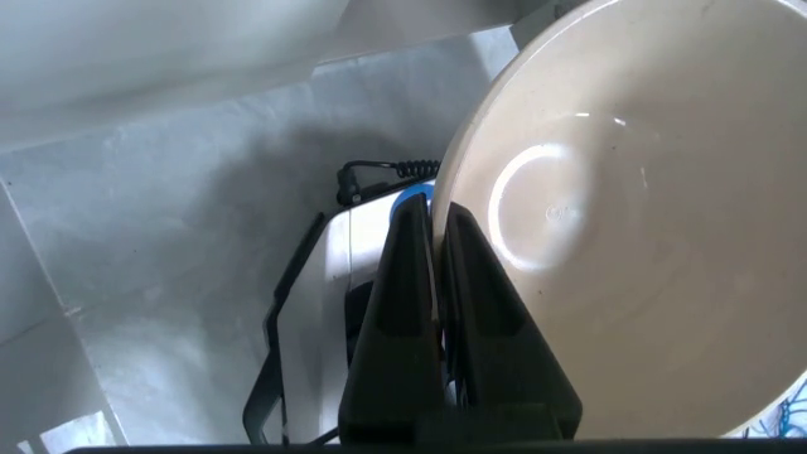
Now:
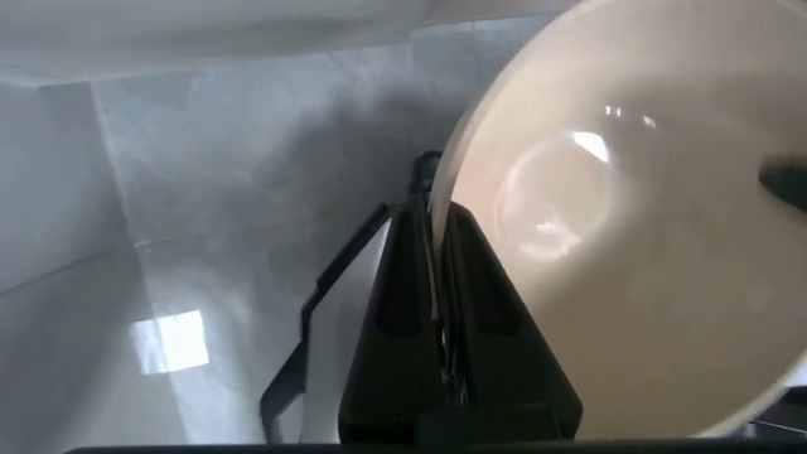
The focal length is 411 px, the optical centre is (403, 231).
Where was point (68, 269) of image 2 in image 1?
[7, 346]
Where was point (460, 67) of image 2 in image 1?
[353, 95]
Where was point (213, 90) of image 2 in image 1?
[129, 146]
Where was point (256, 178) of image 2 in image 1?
[186, 222]
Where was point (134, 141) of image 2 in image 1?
[50, 209]
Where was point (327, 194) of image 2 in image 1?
[257, 225]
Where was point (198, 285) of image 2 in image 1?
[143, 340]
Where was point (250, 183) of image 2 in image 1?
[181, 228]
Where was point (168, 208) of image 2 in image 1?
[98, 269]
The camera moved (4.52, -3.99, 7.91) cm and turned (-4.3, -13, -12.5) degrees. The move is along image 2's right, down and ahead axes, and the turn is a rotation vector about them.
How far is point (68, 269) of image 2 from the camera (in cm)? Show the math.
Same point in image 1: (7, 346)
Lens distortion: small
Corrected for the turn = (7, 346) rotated by (4.3, 13, 12.5) degrees = (150, 234)
Disparity in x = 150 − 68 = 82 px
Pixels from centre = 150 − 403 = -253 px
Depth = (focal length × move right − pixels from centre × move ahead) ÷ disparity = (411 × 4.52 − (-253) × 7.91) ÷ 82 = (1857.72 − (-2001.23)) ÷ 82 = 3858.95 ÷ 82 = 47.1 cm
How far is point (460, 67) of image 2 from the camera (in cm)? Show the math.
Same point in image 1: (353, 95)
Lens distortion: small
Corrected for the turn = (353, 95) rotated by (4.3, 13, 12.5) degrees = (481, 61)
Disparity in x = 481 − 460 = 21 px
Pixels from centre = 481 − 403 = 78 px
Depth = (focal length × move right − pixels from centre × move ahead) ÷ disparity = (411 × 4.52 − 78 × 7.91) ÷ 21 = (1857.72 − 616.98) ÷ 21 = 1240.74 ÷ 21 = 59.1 cm
